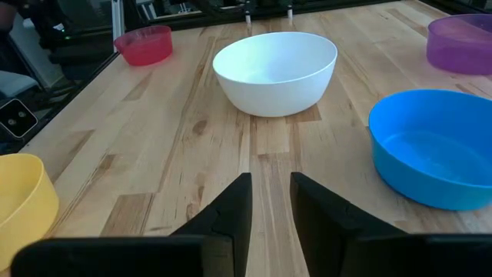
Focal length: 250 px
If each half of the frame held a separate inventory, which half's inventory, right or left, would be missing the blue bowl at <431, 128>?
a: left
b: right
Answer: a
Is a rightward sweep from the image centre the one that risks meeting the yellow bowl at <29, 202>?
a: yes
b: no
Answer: b
